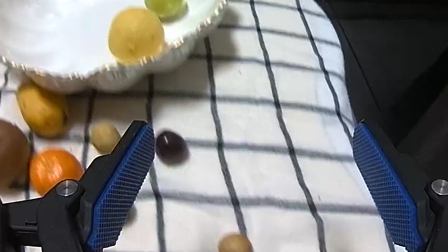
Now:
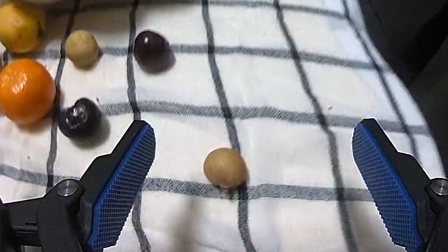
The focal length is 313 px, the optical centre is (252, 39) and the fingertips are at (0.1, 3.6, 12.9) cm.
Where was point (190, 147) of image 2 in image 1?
[206, 230]
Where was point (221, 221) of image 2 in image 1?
out of view
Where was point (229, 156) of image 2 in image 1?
[239, 240]
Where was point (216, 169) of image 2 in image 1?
[229, 250]
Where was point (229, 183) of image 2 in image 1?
out of view
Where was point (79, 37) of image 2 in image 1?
[104, 130]
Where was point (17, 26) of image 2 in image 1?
[45, 114]
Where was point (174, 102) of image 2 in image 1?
[190, 191]
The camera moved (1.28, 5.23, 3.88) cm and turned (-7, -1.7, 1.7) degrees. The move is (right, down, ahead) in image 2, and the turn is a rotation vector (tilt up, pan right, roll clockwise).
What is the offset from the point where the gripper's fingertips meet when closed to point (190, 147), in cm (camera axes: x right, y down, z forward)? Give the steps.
In image 1: (206, 230)
Lens distortion: too large to triangulate
Estimated depth: about 18.0 cm
Right of the camera: about -3.8 cm
Down from the camera: about 6.6 cm
Offset = (right, down, depth) - fingertips = (-3.8, 6.6, 18.0) - (0.1, 3.6, 12.9) = (-3.9, 3.0, 5.1) cm
Between the fingers? no
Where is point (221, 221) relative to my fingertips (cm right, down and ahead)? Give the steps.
In image 1: out of view, so can't triangulate
Estimated depth: about 15.1 cm
Right of the camera: about -1.7 cm
Down from the camera: about 10.0 cm
Offset = (right, down, depth) - fingertips = (-1.7, 10.0, 15.1) - (0.1, 3.6, 12.9) = (-1.8, 6.4, 2.2) cm
Between the fingers? no
